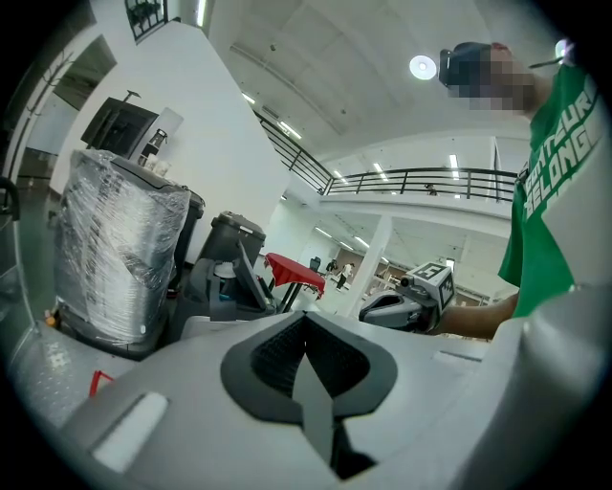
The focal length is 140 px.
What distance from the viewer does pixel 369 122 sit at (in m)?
4.056

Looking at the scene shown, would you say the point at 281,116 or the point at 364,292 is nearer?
the point at 364,292

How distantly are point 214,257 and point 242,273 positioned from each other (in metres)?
0.820

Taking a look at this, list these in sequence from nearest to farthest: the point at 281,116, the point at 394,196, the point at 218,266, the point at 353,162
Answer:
the point at 218,266 → the point at 394,196 → the point at 281,116 → the point at 353,162

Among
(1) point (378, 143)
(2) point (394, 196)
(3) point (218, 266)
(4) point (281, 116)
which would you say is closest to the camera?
(3) point (218, 266)

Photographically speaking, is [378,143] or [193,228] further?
[378,143]

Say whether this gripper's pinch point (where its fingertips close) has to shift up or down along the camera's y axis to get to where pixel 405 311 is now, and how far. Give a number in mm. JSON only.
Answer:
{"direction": "down", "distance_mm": 55}

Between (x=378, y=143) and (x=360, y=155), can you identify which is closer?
(x=378, y=143)

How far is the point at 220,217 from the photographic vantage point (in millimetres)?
1270

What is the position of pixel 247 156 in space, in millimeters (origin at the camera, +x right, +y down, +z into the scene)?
(-848, -1234, 1823)

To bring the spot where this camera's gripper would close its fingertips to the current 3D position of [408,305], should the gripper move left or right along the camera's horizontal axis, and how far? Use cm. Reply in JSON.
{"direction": "right", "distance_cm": 15.7}

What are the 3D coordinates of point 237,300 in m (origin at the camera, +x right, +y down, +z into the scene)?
(-0.369, 0.313, 0.708)

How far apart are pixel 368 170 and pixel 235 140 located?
643.7 centimetres

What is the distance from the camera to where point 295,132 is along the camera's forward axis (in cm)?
570.1

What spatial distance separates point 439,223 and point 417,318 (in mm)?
2596

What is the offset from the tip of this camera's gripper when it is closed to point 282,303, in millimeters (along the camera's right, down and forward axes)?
(-402, 981, 2183)

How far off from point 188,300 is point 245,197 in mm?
1714

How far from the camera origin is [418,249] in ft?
12.715

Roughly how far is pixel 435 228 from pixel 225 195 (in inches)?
134.94

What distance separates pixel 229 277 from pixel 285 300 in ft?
5.367

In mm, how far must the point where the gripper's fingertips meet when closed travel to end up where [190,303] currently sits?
753

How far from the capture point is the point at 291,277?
174.1 centimetres

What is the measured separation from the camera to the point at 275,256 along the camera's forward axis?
224.3cm

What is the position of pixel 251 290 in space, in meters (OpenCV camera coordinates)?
(-0.273, 0.240, 0.671)

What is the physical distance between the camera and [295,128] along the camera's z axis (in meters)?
5.690

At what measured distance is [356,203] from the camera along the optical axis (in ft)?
11.135

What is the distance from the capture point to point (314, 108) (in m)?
4.335
